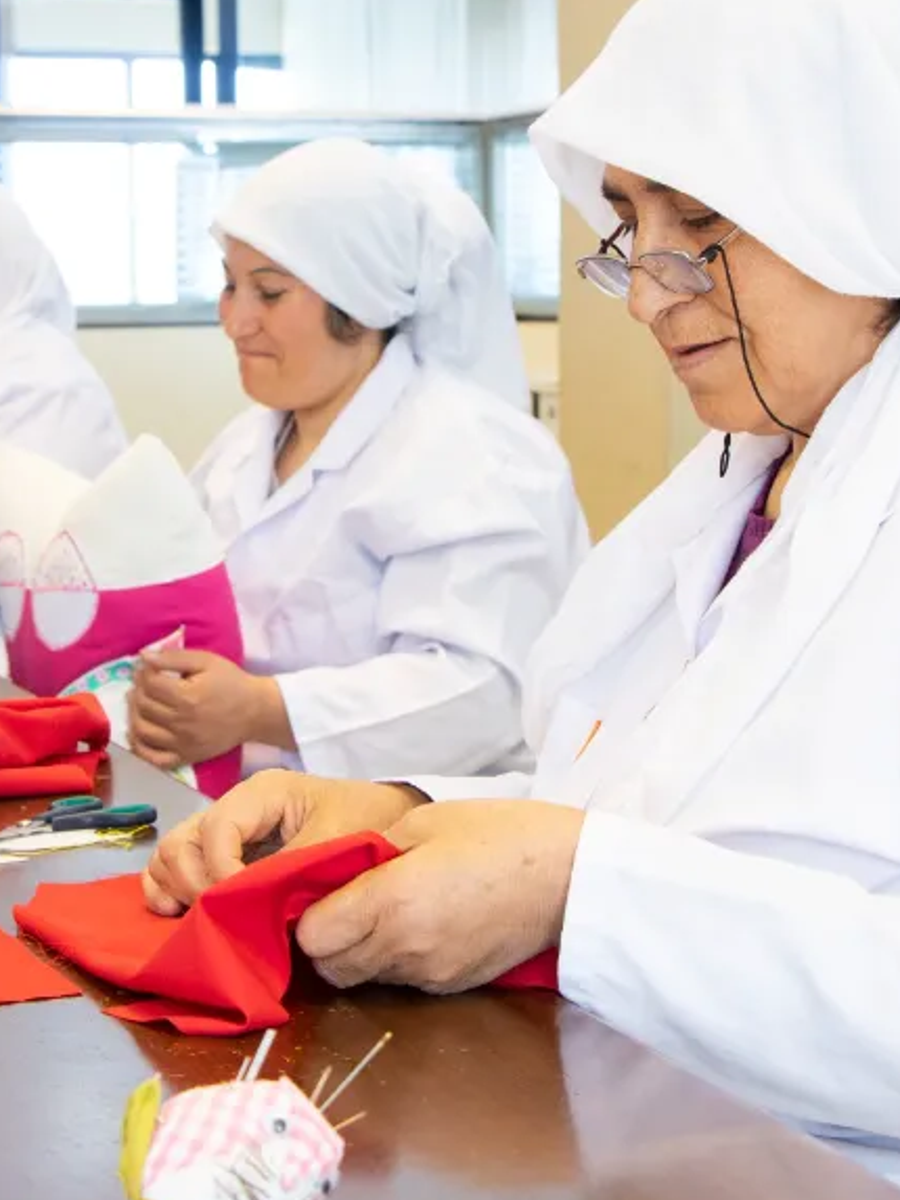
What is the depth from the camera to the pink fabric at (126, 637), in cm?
224.6
